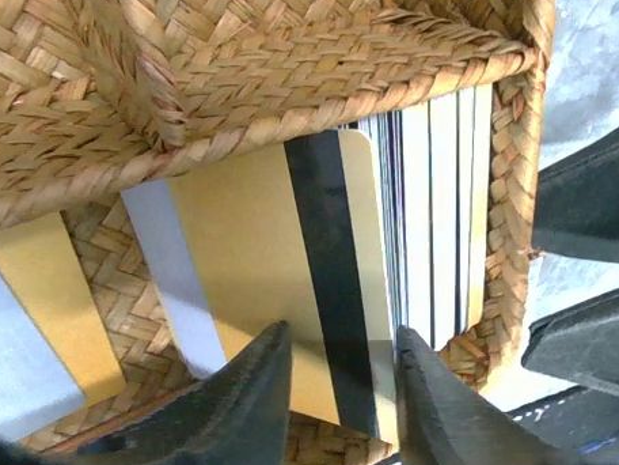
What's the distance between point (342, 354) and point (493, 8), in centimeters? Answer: It's about 8.7 centimeters.
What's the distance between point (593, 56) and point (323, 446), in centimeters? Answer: It's about 18.5 centimeters.
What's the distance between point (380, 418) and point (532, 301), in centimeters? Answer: It's about 16.5 centimeters.
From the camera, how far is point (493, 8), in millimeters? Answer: It's roughly 132 millimeters from the lens.
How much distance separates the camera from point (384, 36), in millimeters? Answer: Somewhere near 144 millimeters.
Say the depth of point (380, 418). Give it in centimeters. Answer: It's about 14.9 centimeters away.
